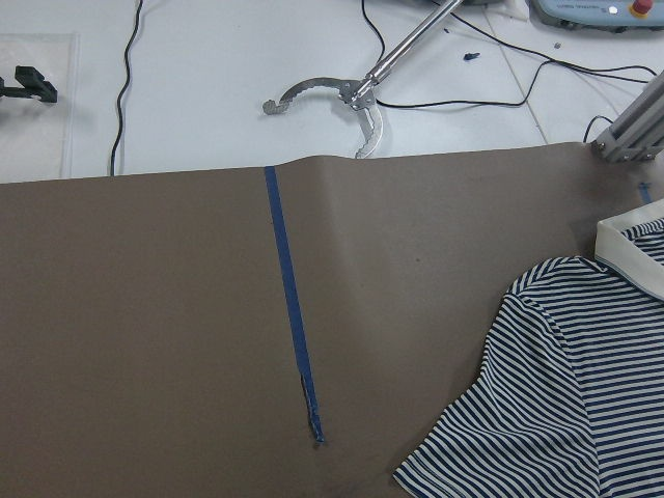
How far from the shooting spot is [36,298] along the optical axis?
0.37 meters

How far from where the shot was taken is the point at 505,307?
16.68 inches

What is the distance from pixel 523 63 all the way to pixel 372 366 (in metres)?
0.59

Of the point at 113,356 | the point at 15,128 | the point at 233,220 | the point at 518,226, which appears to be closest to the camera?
the point at 113,356

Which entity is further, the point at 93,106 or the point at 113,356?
the point at 93,106

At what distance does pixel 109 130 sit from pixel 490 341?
0.49 m

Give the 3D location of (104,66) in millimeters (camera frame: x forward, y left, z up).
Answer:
(617, 292, 237)

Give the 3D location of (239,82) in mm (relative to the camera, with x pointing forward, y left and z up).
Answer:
(642, 124, 225)

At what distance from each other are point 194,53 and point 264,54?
93 mm

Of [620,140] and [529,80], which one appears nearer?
[620,140]

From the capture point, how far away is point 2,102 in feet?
1.87

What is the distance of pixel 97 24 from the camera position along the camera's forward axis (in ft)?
2.12

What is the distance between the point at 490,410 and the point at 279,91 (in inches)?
18.62

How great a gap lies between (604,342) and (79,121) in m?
0.61

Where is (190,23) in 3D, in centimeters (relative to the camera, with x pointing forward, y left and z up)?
(67.5, 19.9, 32.0)

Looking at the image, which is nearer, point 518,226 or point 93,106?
point 518,226

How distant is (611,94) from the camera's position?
0.75 m

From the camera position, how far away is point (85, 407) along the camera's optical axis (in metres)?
0.34

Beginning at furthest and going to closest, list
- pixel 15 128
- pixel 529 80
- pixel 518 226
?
pixel 529 80 > pixel 15 128 > pixel 518 226

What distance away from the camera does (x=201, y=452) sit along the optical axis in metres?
0.34

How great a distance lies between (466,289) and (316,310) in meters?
0.14

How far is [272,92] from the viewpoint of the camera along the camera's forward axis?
644 mm

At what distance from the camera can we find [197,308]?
15.32 inches
